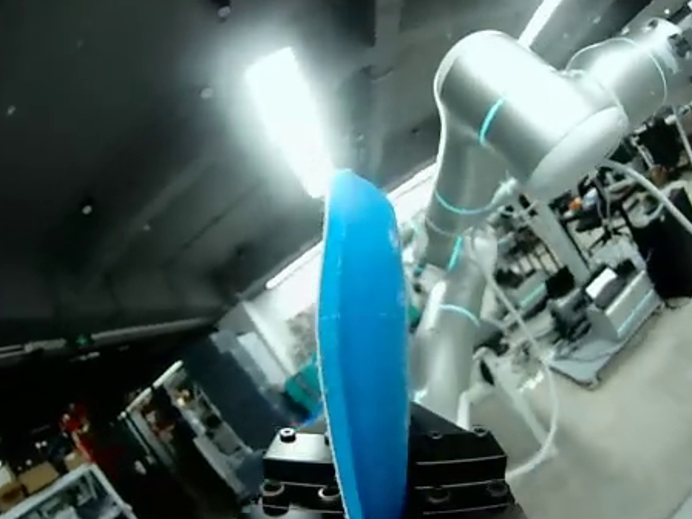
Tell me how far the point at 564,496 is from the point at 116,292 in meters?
4.697

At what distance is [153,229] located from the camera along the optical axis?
3.205 metres

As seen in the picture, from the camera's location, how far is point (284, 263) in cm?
517.9

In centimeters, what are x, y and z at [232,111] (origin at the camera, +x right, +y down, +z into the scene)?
(-102.6, -130.9, 256.7)

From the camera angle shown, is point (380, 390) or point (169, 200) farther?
point (169, 200)

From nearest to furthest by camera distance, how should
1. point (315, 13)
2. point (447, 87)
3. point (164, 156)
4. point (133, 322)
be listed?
point (447, 87)
point (315, 13)
point (164, 156)
point (133, 322)

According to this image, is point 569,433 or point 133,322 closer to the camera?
point 569,433

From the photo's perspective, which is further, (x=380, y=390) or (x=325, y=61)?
(x=325, y=61)

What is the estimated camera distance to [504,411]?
5.795 feet

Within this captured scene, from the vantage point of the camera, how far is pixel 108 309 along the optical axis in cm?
329.8

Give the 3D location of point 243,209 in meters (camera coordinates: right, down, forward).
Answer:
(-1.345, -0.664, 4.098)

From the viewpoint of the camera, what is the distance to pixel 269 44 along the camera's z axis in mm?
2079

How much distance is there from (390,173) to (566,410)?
4.233 m

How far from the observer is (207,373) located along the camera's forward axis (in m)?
1.833

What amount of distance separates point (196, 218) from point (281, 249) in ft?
5.919

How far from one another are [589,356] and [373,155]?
363.6cm

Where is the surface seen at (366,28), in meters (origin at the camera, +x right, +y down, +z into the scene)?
(0.105, -1.859, 2.141)

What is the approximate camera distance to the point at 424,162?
484.4 cm

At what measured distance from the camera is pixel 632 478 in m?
0.623

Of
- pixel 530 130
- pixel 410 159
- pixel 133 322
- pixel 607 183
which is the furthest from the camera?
pixel 410 159

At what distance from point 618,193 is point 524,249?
7.062ft

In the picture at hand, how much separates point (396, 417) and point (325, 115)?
3599 millimetres

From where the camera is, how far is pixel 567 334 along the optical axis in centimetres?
178.8
